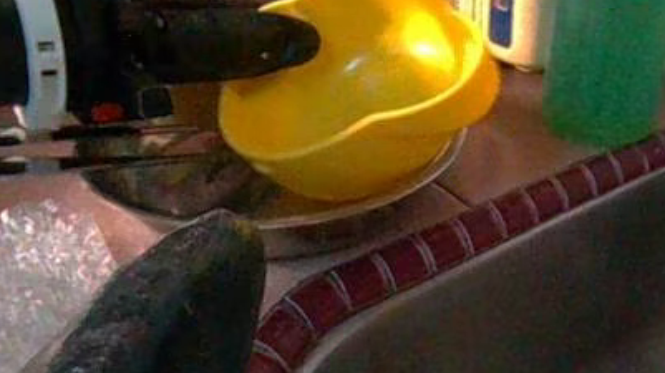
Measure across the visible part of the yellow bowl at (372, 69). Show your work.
Real span ≈ 10.4 cm
Edge pixels: (234, 150), (465, 16)
Span in the image = √((465 - 234)² + (150 - 16)²) = 267 px
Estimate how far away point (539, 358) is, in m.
0.34
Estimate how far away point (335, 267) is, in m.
0.26
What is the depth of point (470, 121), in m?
0.24
